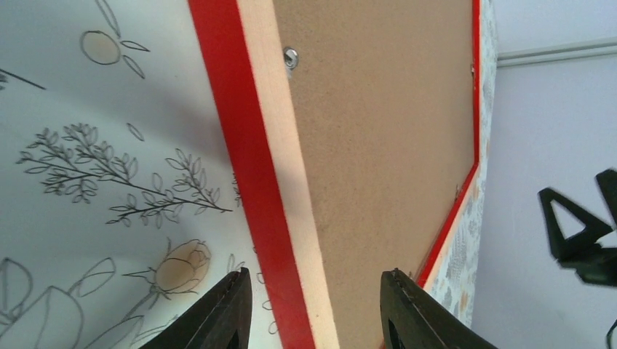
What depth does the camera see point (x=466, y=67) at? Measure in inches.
approximately 16 inches
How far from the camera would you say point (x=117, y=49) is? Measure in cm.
approximately 8 centimeters
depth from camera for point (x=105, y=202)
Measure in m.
approximately 0.08 meters
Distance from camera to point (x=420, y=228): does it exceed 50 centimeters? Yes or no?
no
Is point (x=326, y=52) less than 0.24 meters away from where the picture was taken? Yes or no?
yes
